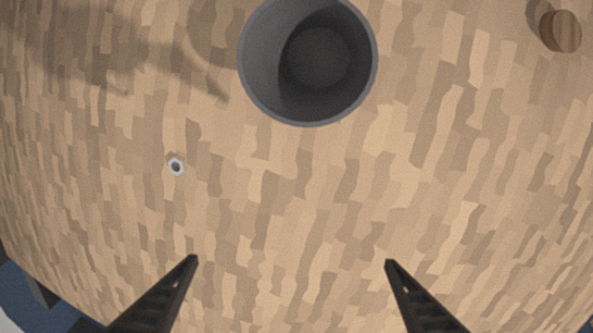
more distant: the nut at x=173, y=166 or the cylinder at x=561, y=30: The nut
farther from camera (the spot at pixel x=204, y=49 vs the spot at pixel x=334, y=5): The spot at pixel x=204, y=49
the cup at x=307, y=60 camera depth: 21.2 cm
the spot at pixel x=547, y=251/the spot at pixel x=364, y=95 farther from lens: The spot at pixel x=547, y=251
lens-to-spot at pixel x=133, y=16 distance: 22.1 cm
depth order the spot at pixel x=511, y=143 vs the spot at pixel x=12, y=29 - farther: The spot at pixel x=12, y=29
